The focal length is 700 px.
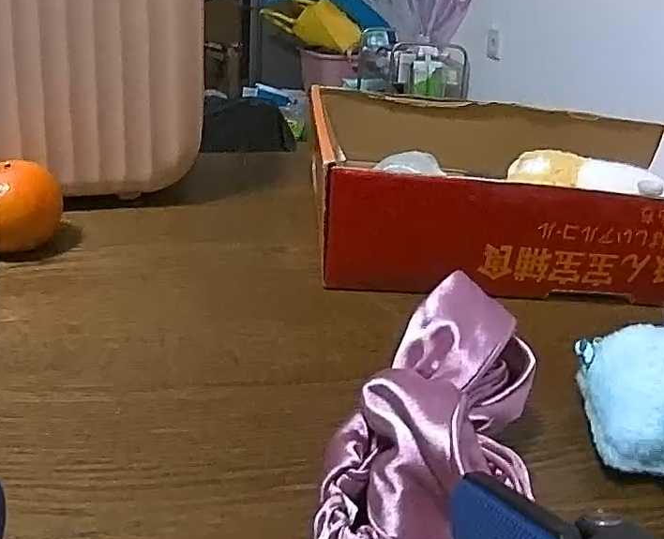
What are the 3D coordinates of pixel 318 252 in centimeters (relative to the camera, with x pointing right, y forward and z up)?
(-0.8, 43.0, 1.0)

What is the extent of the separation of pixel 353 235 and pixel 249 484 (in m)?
0.164

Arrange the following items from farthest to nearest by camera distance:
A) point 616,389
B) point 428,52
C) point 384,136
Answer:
point 428,52 → point 384,136 → point 616,389

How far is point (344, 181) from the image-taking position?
1.169 feet

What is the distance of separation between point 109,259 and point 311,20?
2.411m

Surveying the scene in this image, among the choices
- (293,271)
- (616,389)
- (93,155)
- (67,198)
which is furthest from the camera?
(67,198)

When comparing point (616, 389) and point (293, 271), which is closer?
point (616, 389)

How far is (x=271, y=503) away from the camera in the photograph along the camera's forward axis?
235 mm

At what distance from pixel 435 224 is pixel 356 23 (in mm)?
2402

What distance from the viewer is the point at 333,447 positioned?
0.222m

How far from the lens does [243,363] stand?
31.4 cm

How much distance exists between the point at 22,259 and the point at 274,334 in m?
0.170

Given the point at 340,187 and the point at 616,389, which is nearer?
the point at 616,389

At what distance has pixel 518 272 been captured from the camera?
1.263ft

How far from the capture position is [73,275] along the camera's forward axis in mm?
377

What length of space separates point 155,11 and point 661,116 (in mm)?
1131

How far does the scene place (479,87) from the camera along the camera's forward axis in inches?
80.28

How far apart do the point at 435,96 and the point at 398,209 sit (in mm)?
1732

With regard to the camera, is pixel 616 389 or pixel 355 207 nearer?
pixel 616 389

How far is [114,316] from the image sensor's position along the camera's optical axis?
340 mm

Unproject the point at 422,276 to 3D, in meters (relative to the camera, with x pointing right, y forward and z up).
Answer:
(0.050, 0.384, -0.004)

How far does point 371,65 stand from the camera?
7.227ft

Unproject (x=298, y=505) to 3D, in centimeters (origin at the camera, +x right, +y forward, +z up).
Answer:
(-1.0, 23.6, -8.2)
